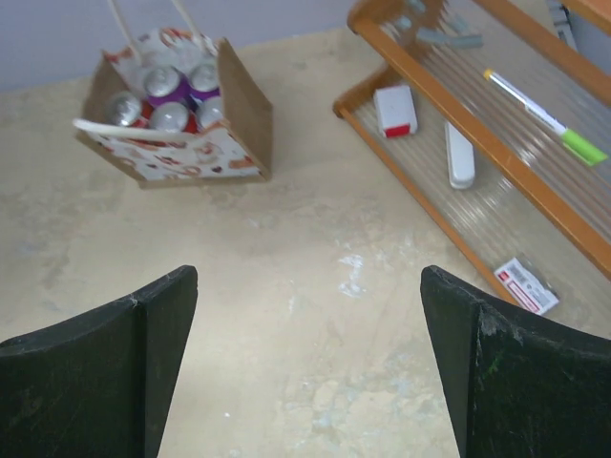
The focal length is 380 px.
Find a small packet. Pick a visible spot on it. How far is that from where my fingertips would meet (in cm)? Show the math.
Where the fingertips would meet: pixel (308, 273), depth ≈ 15.0 cm
Small packet: pixel (527, 283), depth ≈ 44.1 cm
Ahead = object depth − fingertip depth = 44.1 − 15.0 = 29.1 cm
Right of the fingertips ≈ 25.7 cm
Down from the fingertips ≈ 4.3 cm
Total distance = √(ahead² + right² + down²) = √(29.1² + 25.7² + 4.3²) = 39.1 cm
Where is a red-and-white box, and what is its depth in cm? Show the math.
Pixel: (394, 109)
Edges: (376, 114), (414, 107)
Apparent size = √((414 − 376)² + (114 − 107)²) = 39 px
Real size ≈ 5.6 cm
Depth = focal length × real size ÷ apparent size = 380 × 5.6 ÷ 39 = 54.6 cm
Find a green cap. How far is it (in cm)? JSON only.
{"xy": [582, 147], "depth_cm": 34.0}
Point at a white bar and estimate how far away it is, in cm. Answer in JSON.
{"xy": [459, 153], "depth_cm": 48.5}
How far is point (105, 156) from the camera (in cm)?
51.6
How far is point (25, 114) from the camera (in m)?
0.711
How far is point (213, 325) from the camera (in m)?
0.518
